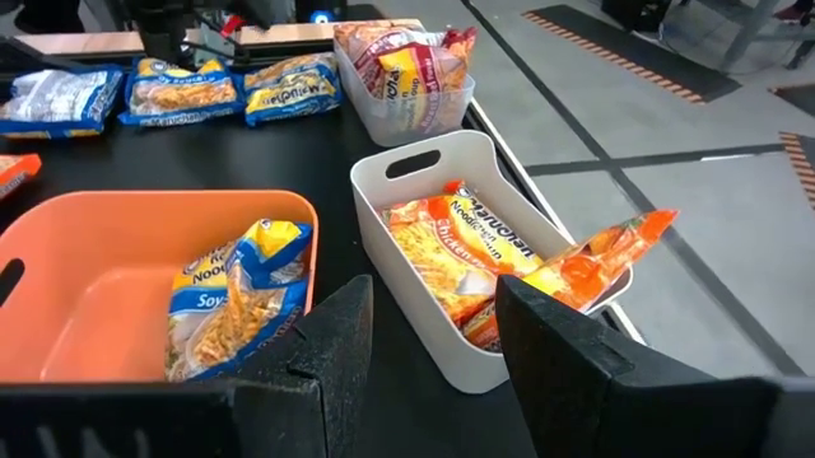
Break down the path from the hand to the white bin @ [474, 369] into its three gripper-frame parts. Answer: 3.2 cm right, 11.4 cm down and 11.1 cm forward.
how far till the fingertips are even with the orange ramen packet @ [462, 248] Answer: Around 21.6 cm to go.
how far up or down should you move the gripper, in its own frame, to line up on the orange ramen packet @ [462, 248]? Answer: Shift 8.0 cm down.
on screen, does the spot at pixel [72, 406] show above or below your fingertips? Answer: In the frame, the spot at pixel [72, 406] is below the fingertips.
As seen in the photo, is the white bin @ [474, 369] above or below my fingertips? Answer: In the photo, the white bin @ [474, 369] is below the fingertips.
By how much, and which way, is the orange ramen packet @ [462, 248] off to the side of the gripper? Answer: It's 3.7 cm right.
